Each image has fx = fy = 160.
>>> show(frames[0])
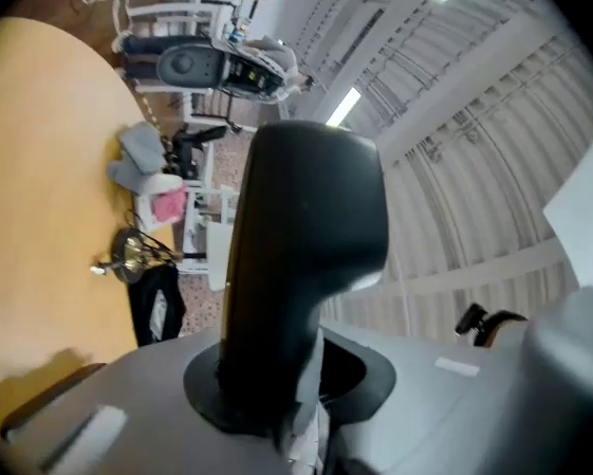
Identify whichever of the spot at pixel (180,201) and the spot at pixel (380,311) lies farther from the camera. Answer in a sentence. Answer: From the camera's viewpoint, the farther of the spot at pixel (180,201) and the spot at pixel (380,311) is the spot at pixel (380,311).
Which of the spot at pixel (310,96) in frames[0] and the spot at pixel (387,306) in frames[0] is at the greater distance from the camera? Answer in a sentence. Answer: Checking the spot at pixel (310,96) in frames[0] against the spot at pixel (387,306) in frames[0], the farther from the camera turns out to be the spot at pixel (310,96) in frames[0].
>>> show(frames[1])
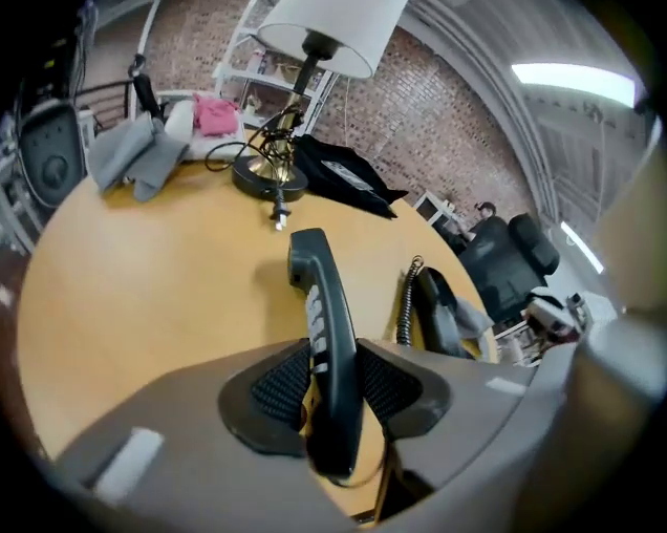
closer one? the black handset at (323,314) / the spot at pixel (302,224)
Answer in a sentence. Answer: Between the black handset at (323,314) and the spot at pixel (302,224), the one closer to the camera is the black handset at (323,314).
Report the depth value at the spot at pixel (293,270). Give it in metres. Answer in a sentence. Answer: The camera sees the spot at pixel (293,270) at a depth of 0.12 meters.
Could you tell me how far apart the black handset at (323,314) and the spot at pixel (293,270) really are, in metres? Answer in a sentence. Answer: Measured in 3D, the distance from the black handset at (323,314) to the spot at pixel (293,270) is 0.04 meters.
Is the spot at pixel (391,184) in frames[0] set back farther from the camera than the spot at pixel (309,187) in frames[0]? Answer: yes
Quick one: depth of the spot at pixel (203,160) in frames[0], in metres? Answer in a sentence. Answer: The spot at pixel (203,160) in frames[0] sits 1.96 meters from the camera.
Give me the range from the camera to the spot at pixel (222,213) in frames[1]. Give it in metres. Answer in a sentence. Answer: The distance from the camera to the spot at pixel (222,213) in frames[1] is 0.16 meters.
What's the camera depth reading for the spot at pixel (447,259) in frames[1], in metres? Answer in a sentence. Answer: Seen from the camera, the spot at pixel (447,259) in frames[1] lies at a depth of 0.44 meters.
